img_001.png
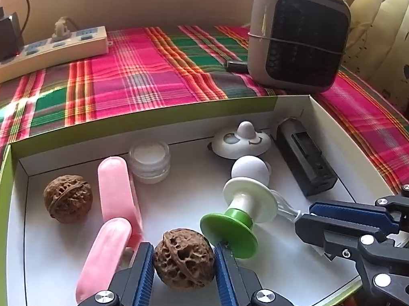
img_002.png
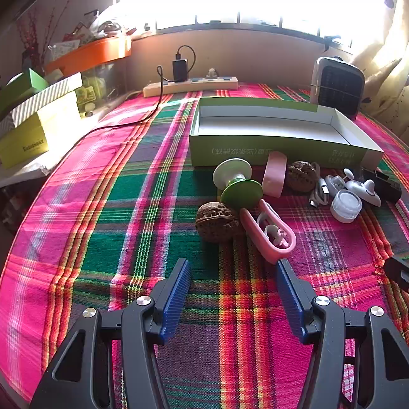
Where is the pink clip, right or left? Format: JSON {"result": "right"}
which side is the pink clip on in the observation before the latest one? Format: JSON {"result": "left"}
